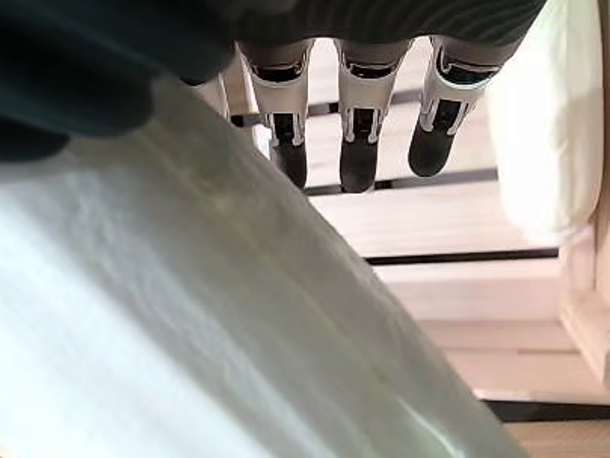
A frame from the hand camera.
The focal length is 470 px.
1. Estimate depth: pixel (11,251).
0.071 m
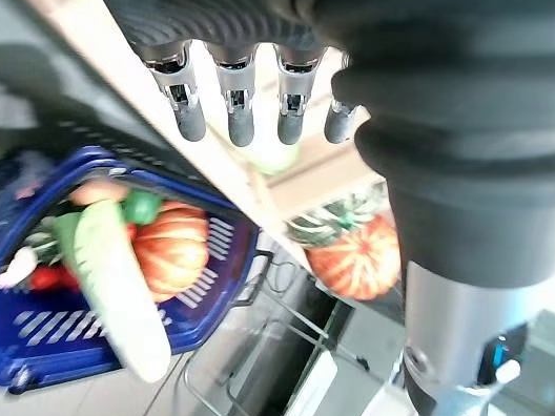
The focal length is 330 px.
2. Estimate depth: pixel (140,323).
0.500 m
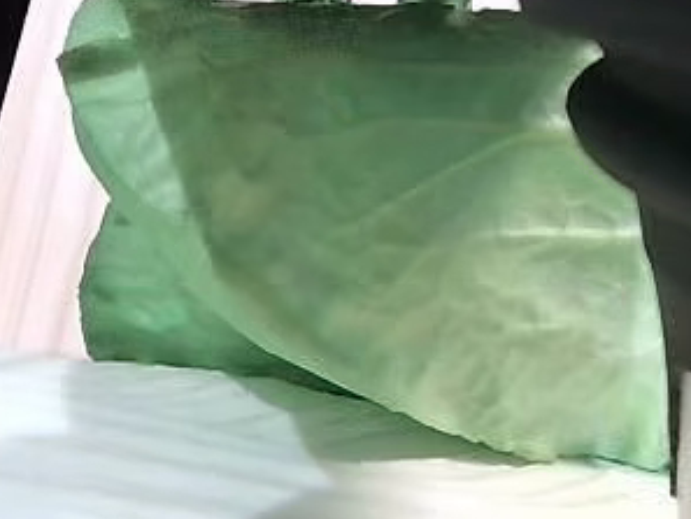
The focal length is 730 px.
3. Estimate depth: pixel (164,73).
0.117 m
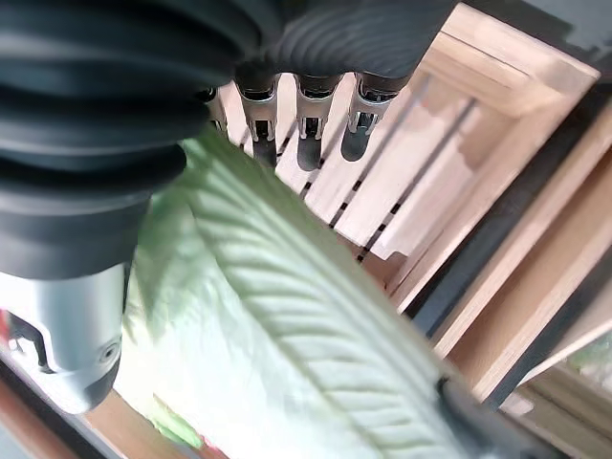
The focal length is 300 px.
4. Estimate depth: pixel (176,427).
0.145 m
